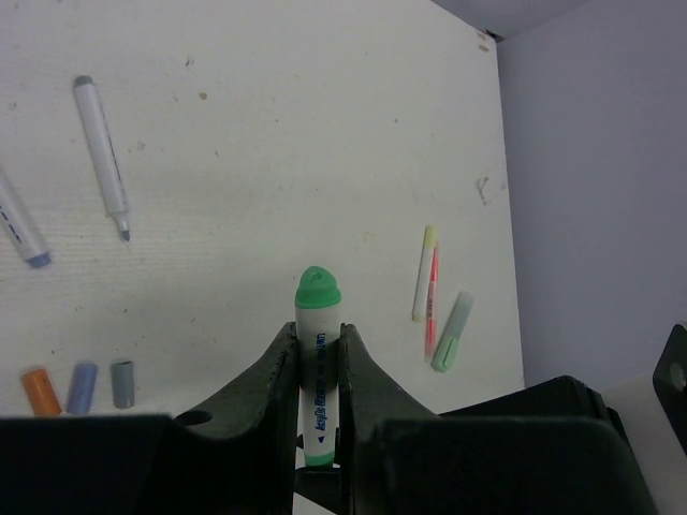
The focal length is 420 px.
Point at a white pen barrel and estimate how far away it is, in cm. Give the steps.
Location: (84, 88)
Opposite edges: (81, 76), (118, 212)
Size in the image = sqrt((118 - 81)^2 + (212 - 76)^2) = 141 px
Physical size: about 9.3 cm
Depth = focal length * physical size / size in the image = 420 * 9.3 / 141 = 27.7 cm
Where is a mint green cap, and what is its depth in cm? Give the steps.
Location: (318, 292)
Opposite edges: (318, 266), (318, 308)
Size in the image = 308 - 266 = 42 px
Physical size: about 1.2 cm
Depth = focal length * physical size / size in the image = 420 * 1.2 / 42 = 12.0 cm
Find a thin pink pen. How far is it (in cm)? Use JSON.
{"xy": [430, 332], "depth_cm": 52.8}
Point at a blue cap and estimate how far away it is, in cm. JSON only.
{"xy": [41, 260], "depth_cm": 25.7}
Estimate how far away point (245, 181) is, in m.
0.364
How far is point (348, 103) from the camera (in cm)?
45.6
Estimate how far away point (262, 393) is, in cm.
8.6
